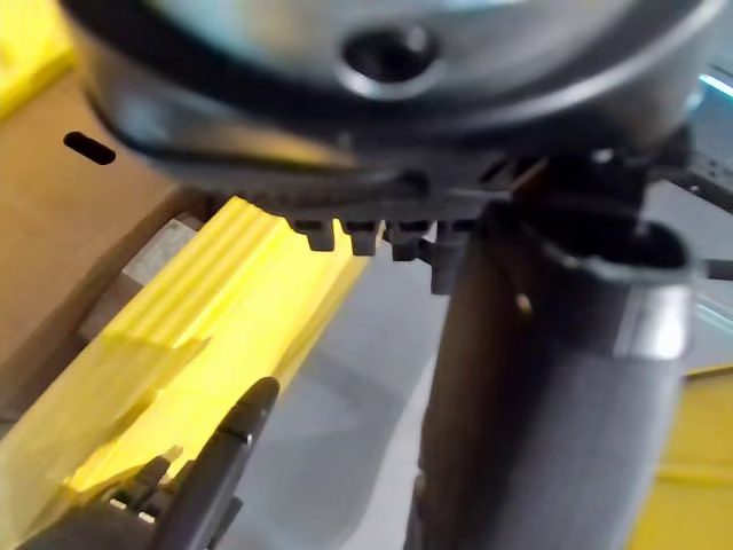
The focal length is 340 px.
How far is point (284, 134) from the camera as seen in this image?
0.152ft

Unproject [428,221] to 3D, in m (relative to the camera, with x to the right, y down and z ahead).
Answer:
(0.013, -0.020, 0.094)

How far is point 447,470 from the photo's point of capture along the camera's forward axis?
2.42 inches

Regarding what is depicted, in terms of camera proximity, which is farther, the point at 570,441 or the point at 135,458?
the point at 135,458

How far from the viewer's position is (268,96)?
0.043 metres

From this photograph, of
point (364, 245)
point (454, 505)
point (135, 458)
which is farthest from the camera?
point (135, 458)

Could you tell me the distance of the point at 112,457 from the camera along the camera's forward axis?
21.7cm

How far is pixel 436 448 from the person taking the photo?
0.214ft

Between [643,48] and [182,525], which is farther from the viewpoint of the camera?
[182,525]

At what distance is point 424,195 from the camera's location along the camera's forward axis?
0.063 meters

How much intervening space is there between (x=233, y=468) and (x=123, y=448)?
0.105m

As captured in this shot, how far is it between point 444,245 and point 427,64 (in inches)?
2.92

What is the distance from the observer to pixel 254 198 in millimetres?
73

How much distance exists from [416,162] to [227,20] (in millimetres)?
28

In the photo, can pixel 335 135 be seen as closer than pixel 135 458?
Yes

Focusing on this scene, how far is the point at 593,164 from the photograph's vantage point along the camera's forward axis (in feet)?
0.162

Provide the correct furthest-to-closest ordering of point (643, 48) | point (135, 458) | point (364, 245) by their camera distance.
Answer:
point (135, 458), point (364, 245), point (643, 48)

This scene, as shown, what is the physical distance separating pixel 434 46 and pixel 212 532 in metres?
0.205

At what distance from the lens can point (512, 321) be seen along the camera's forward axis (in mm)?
50

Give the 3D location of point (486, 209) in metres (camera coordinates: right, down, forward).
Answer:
(0.018, -0.015, 0.060)

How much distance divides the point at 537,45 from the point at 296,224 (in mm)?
82

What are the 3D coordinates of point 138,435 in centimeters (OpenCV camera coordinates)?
(-16.8, 9.6, 23.4)

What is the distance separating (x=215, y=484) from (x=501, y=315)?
0.585 ft
